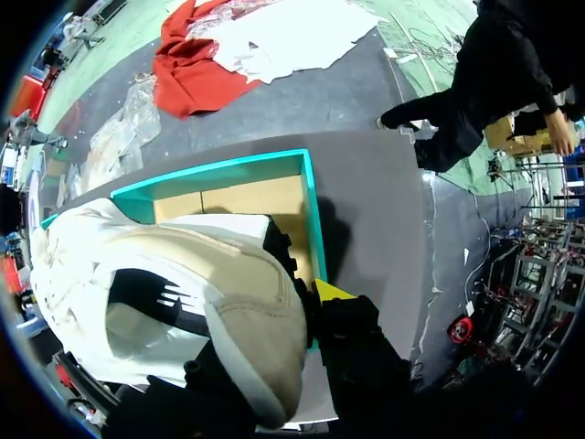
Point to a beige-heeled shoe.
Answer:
[164, 265]

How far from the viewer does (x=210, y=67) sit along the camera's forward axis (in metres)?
1.085

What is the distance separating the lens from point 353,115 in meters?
1.145

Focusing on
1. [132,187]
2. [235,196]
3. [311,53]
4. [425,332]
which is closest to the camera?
[132,187]

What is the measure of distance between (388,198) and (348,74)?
124.1cm

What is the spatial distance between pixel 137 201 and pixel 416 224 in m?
0.630

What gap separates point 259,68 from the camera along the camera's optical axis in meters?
1.077

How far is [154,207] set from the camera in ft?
1.223

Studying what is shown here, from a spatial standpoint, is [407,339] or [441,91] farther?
[441,91]

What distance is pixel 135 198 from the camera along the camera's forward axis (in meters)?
0.307

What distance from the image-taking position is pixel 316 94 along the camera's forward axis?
1.137 m

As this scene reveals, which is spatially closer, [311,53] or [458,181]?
[311,53]

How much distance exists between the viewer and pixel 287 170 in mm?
323

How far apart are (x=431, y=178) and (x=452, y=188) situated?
0.267 meters

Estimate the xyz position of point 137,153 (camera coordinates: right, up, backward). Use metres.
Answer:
(-1.269, 0.467, -1.130)

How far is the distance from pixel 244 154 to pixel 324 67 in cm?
122.4

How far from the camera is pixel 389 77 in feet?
3.702

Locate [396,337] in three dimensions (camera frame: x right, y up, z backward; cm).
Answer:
(28.0, -34.9, -39.4)
